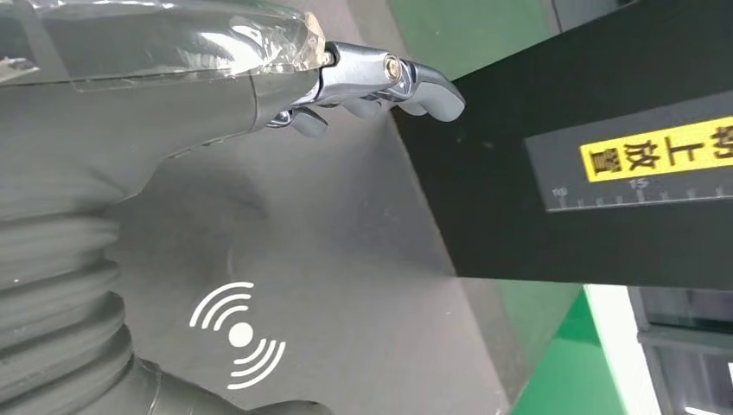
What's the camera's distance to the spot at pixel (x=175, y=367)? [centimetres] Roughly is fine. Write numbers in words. Seventeen centimetres.
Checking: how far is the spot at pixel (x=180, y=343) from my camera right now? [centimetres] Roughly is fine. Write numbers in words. Seventeen centimetres.
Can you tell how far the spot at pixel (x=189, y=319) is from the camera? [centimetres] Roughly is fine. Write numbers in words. Seventeen centimetres.
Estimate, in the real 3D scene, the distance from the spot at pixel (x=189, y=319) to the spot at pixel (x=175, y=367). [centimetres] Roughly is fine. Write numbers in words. Two centimetres.
